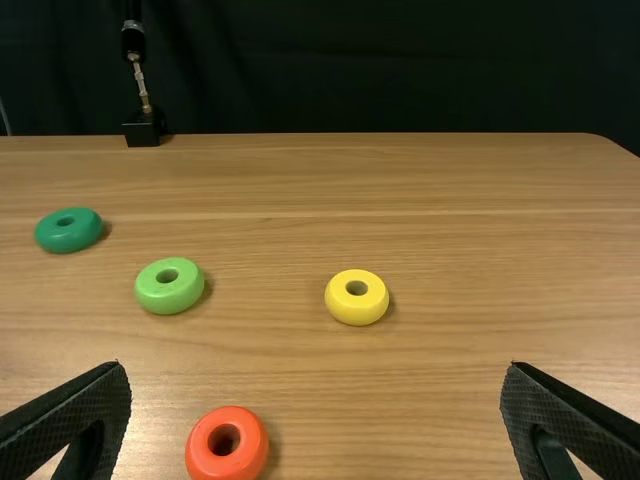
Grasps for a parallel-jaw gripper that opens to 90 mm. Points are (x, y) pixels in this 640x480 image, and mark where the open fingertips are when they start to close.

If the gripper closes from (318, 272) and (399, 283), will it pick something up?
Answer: No

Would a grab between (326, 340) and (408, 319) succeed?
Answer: No

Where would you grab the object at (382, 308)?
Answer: [[312, 299], [400, 309]]

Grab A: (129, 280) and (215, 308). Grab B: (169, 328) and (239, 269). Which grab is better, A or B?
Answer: A

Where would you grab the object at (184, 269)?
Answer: [[124, 306], [216, 278]]

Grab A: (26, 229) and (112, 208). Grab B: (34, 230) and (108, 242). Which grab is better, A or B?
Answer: B

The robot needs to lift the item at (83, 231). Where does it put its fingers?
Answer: [[25, 250], [114, 221]]

